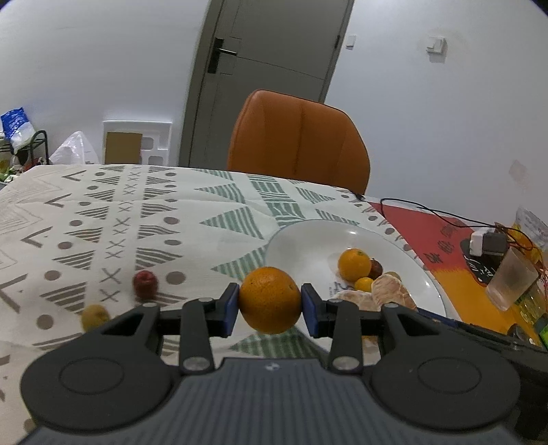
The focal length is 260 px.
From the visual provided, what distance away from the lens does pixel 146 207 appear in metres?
0.304

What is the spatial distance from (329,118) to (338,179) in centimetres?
20.5

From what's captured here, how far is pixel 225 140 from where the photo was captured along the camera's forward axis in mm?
1598

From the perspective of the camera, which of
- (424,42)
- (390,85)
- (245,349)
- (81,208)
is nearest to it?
(245,349)

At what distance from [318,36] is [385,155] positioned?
97.8cm

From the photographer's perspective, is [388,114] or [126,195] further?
[388,114]

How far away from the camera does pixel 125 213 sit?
28.5 centimetres

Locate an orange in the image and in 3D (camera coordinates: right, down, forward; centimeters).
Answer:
(270, 300), at (-0.1, 3.5, 12.2)

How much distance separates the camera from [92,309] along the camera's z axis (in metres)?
0.150

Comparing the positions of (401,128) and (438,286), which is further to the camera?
(401,128)

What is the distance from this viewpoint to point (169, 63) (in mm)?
1197

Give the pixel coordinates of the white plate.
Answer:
[298,240]

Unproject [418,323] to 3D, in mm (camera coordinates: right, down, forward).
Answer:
(54, 35, 78)

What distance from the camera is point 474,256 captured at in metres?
0.474

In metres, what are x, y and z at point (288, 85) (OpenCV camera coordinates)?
(0.112, -0.941, 1.487)

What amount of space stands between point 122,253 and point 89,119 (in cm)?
159.2

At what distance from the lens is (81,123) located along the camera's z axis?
47.19 inches

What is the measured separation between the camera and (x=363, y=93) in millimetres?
1226

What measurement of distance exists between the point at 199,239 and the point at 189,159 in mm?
1471
